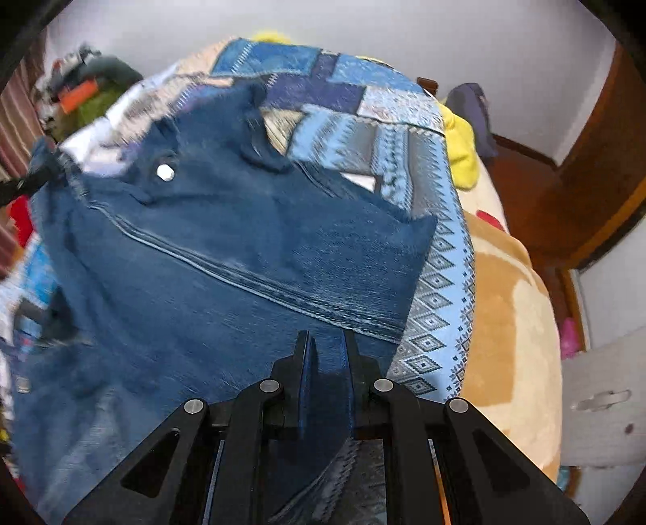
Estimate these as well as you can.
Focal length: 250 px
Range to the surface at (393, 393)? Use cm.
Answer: 6.9 cm
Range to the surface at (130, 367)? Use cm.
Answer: 12.1 cm
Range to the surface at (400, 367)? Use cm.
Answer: 14.4 cm
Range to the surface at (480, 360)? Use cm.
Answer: 13.4 cm
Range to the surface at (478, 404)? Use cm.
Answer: 12.2 cm
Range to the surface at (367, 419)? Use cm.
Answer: 6.3 cm
